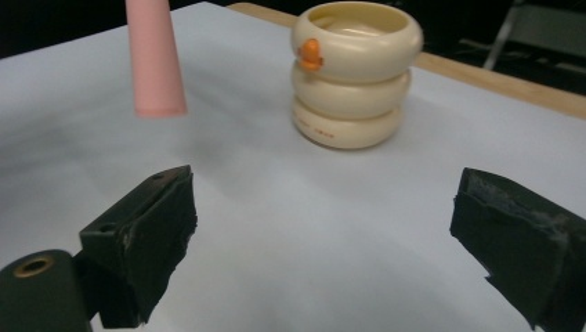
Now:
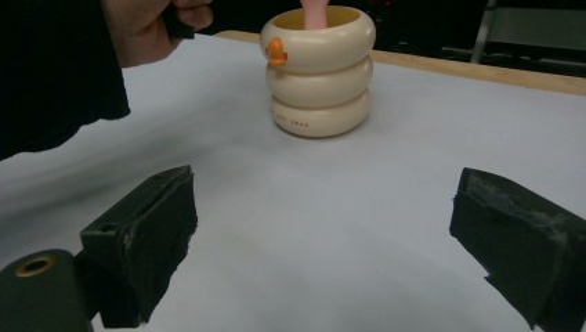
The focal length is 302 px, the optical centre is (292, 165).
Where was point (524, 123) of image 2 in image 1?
[562, 158]
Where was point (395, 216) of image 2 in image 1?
[421, 254]
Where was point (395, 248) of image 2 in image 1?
[421, 293]
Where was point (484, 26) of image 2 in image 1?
[507, 24]
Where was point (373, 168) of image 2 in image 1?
[399, 192]
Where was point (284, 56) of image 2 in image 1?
[319, 60]
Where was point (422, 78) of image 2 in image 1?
[453, 88]
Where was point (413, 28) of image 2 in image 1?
[433, 16]
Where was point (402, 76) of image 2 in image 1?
[432, 84]
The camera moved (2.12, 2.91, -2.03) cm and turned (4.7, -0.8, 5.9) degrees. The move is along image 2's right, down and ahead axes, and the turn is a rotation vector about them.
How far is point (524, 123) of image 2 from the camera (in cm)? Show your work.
Same point in image 1: (562, 158)
Lens distortion: small
With the camera's turn undone = (562, 158) rotated by (-4.7, 0.8, -5.9) degrees = (568, 155)
Parallax in x = 568 - 524 = 44 px
Pixels from centre = 568 - 292 = 276 px
Depth = (focal length * move right - pixels from centre * move ahead) / parallax = (302 * 2.12 - 276 * (-2.03)) / 44 = (640.24 - (-560.28)) / 44 = 1200.52 / 44 = 27.3 cm
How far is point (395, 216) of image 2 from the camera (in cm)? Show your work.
Same point in image 1: (421, 254)
Lens distortion: small
With the camera's turn undone = (421, 254) rotated by (-4.7, 0.8, -5.9) degrees = (440, 268)
Parallax in y = 268 - 216 = 52 px
Pixels from centre = 268 - 165 = 103 px
Depth = (focal length * move down - pixels from centre * move ahead) / parallax = (302 * 2.91 - 103 * (-2.03)) / 52 = (878.82 - (-209.09)) / 52 = 1087.91 / 52 = 20.9 cm
